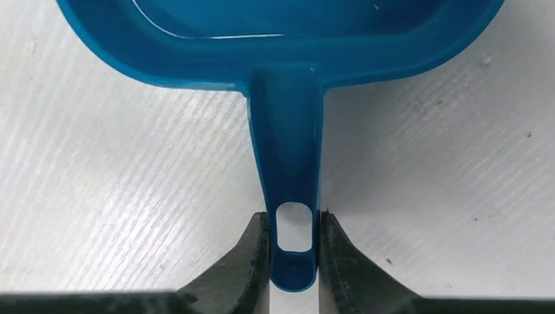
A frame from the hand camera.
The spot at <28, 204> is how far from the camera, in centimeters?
Maybe 17.6 centimeters.
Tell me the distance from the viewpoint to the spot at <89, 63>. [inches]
The spot at <89, 63> sits about 5.7 inches away.
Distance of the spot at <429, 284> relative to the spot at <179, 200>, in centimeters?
The distance is about 11.0 centimeters.
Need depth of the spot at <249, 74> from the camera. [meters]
The spot at <249, 74> sits about 0.120 meters away.
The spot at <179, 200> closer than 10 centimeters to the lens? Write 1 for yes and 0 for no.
0
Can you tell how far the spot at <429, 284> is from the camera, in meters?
Roughly 0.164 meters from the viewpoint.
